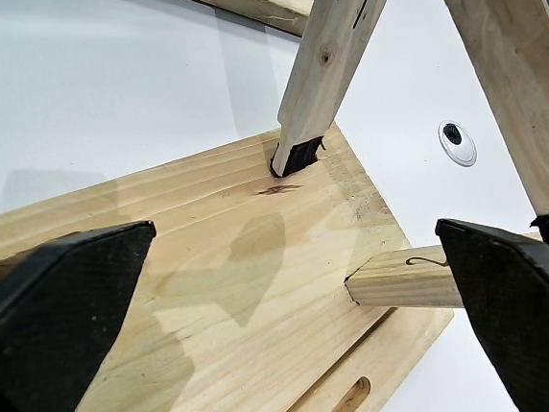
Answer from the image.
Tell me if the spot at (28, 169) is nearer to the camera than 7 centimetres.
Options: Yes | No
No
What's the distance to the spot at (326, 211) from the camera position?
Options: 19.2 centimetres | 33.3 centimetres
19.2 centimetres
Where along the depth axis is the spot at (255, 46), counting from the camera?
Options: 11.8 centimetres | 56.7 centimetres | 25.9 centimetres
25.9 centimetres
